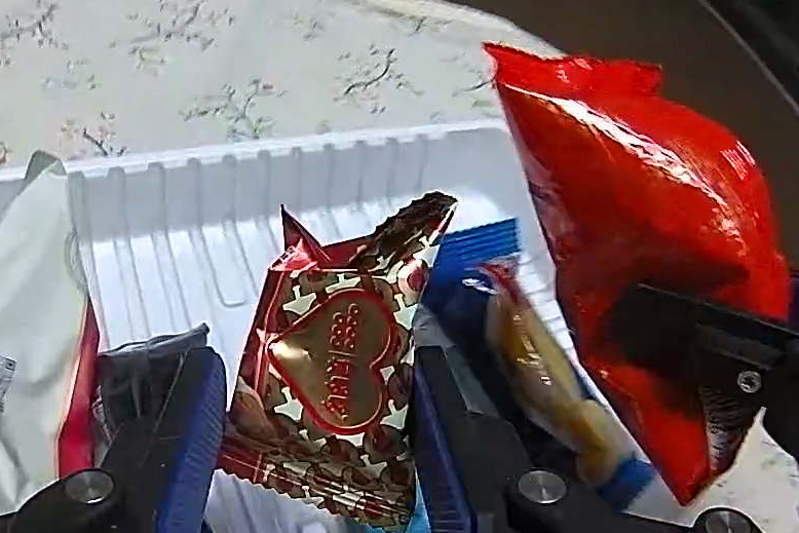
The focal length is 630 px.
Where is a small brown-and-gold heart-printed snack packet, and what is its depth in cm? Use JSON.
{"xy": [324, 388], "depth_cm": 11.3}
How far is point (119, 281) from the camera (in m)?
0.242
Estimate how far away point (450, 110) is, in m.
0.346
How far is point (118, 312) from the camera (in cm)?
23.4
